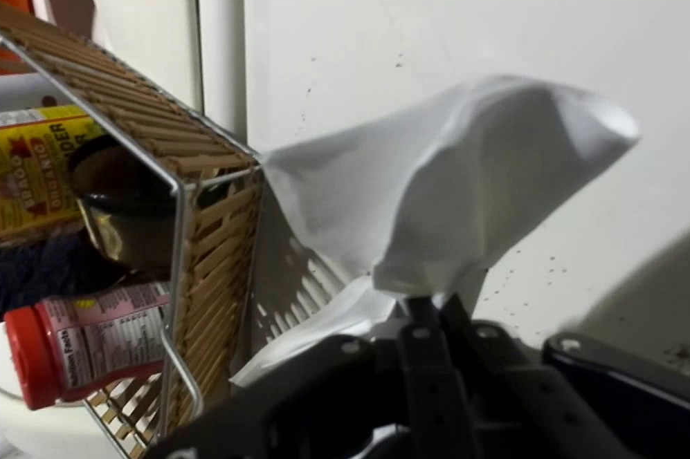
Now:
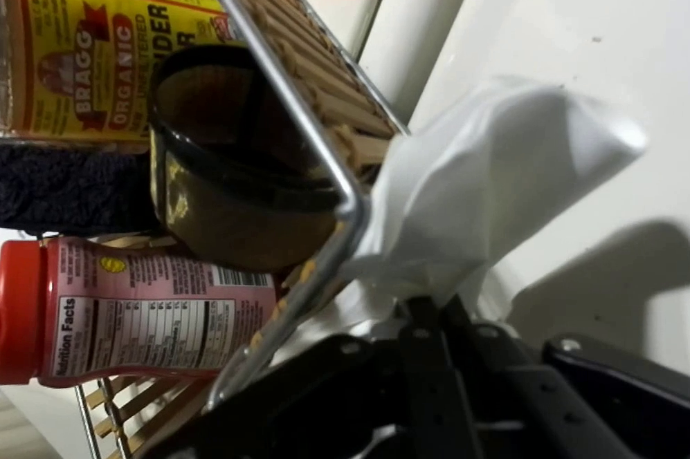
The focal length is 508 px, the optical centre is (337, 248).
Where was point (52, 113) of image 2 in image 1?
[10, 213]
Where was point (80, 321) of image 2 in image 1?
[75, 343]
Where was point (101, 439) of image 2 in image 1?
[122, 440]
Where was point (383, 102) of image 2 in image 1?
[226, 134]
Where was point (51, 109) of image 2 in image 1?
[9, 210]
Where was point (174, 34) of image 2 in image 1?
[72, 138]
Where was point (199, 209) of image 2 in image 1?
[125, 236]
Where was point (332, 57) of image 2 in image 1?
[179, 117]
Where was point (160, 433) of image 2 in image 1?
[164, 418]
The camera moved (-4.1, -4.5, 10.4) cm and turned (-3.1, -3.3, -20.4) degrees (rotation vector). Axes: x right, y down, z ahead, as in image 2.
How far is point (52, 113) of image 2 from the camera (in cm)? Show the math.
Same point in image 1: (10, 213)
Lens distortion: small
With the camera's turn undone = (10, 213) rotated by (3.1, 3.3, 20.4) degrees = (82, 83)
Parallax in x = 82 - 52 = 30 px
Pixels from centre = 82 - 337 = -255 px
Depth = (focal length * move right - pixels from centre * move ahead) / parallax = (508 * (-4.1) - (-255) * 10.4) / 30 = (-2082.8 - (-2652)) / 30 = 569.2 / 30 = 19.0 cm
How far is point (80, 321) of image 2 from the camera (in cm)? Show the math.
Same point in image 1: (75, 343)
Lens distortion: small
With the camera's turn undone = (75, 343) rotated by (3.1, 3.3, 20.4) degrees = (100, 224)
Parallax in y = 224 - 321 = -97 px
Pixels from centre = 224 - 248 = -24 px
Depth = (focal length * move down - pixels from centre * move ahead) / parallax = (508 * (-4.5) - (-24) * 10.4) / (-97) = (-2286 - (-249.6)) / (-97) = -2036.4 / (-97) = 21.0 cm
